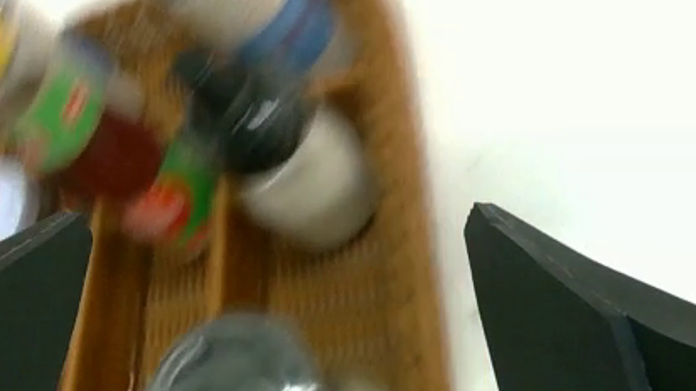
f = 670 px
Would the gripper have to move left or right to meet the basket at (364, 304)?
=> right
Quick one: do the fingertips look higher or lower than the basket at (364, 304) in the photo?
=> higher
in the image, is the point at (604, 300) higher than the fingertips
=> no
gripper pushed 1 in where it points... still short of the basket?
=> yes
